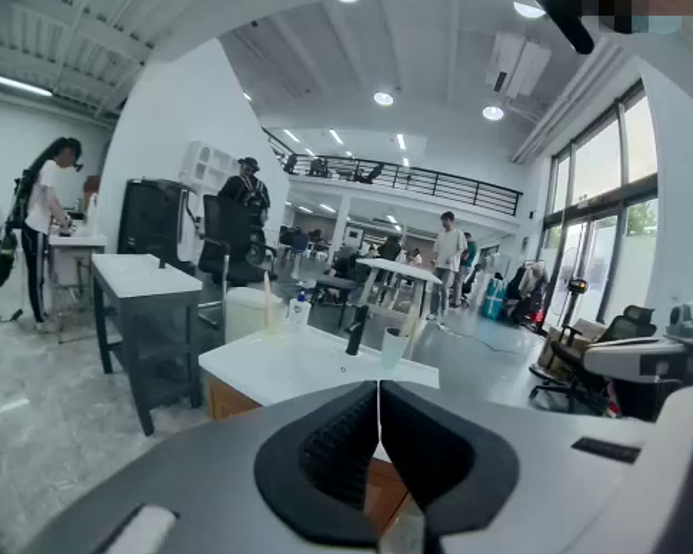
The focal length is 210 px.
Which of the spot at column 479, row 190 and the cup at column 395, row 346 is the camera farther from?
The spot at column 479, row 190.
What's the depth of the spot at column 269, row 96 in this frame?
About 509.6 cm.
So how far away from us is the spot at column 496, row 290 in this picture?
About 386.1 cm.
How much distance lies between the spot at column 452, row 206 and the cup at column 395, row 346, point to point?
About 543.4 cm.
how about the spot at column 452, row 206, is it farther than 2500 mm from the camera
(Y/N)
Y.
